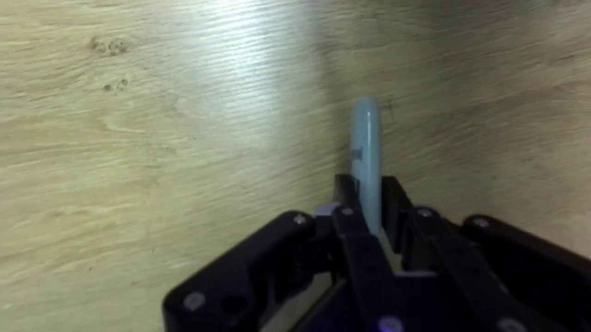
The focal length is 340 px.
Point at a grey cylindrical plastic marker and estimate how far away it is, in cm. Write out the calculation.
Location: (366, 129)
Endpoints: (351, 166), (381, 166)
Size in the image = 381 − 351 = 30 px
Real size ≈ 1.5 cm
Depth = focal length × real size ÷ size in the image = 340 × 1.5 ÷ 30 = 17.0 cm
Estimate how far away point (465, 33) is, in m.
0.258
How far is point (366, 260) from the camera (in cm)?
9.2
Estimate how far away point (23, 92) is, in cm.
22.8
